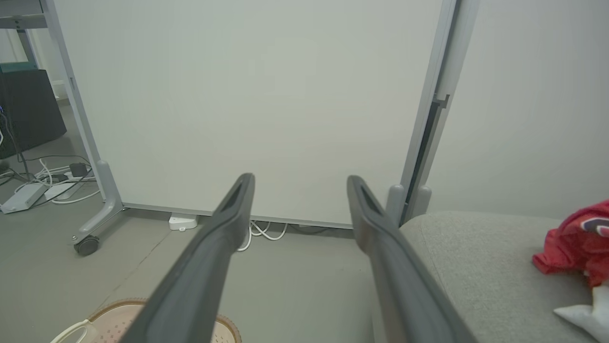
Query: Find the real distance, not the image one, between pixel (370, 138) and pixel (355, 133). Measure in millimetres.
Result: Approx. 45 mm.
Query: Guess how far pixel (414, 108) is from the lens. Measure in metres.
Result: Approx. 0.599 m.
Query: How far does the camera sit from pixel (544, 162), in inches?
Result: Approx. 24.4 in.
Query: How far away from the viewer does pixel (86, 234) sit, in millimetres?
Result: Approx. 710 mm.
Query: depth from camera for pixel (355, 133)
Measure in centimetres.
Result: Approx. 64.2 cm.
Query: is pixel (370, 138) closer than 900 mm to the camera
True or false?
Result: True.
